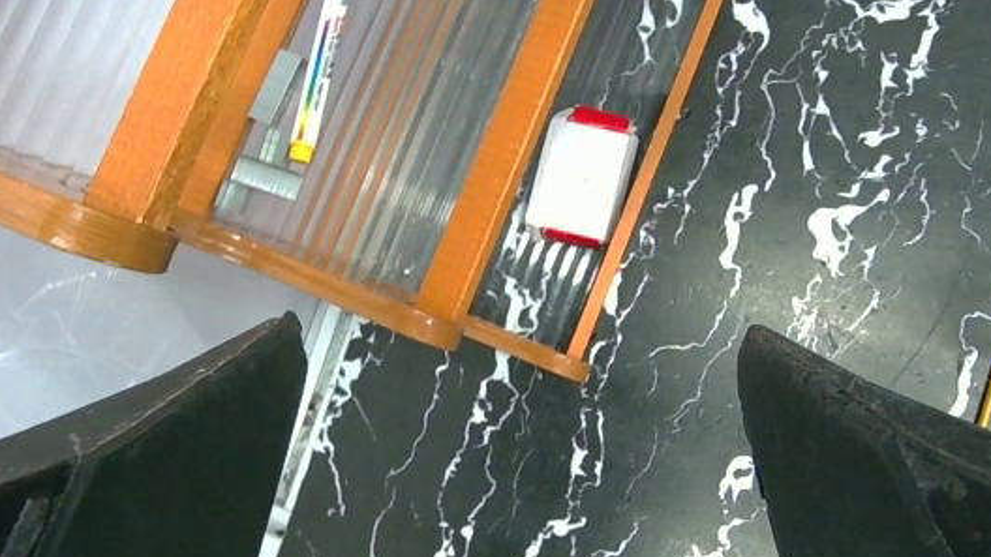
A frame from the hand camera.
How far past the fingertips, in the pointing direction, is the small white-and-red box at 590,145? The small white-and-red box at 590,145: 24.0 cm.
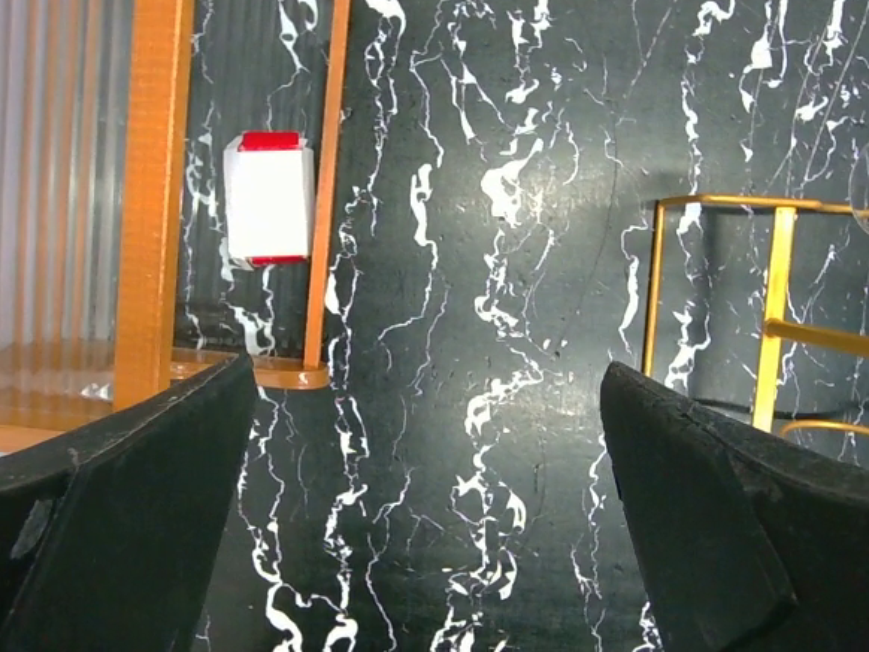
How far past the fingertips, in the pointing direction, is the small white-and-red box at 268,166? The small white-and-red box at 268,166: 20.7 cm.
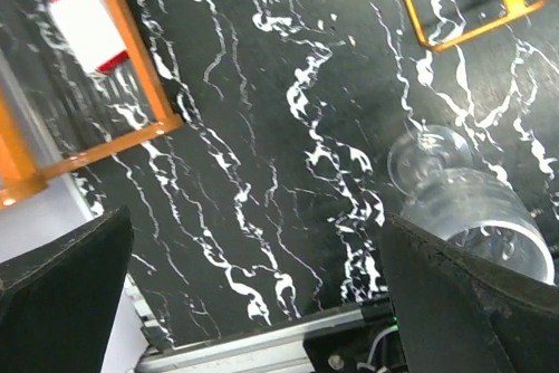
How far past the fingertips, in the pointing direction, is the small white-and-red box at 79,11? The small white-and-red box at 79,11: 25.8 cm.
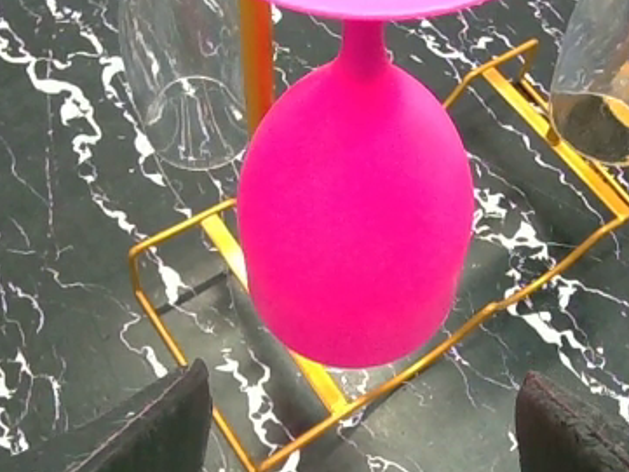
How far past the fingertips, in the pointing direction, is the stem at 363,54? The stem at 363,54: 6.4 cm.
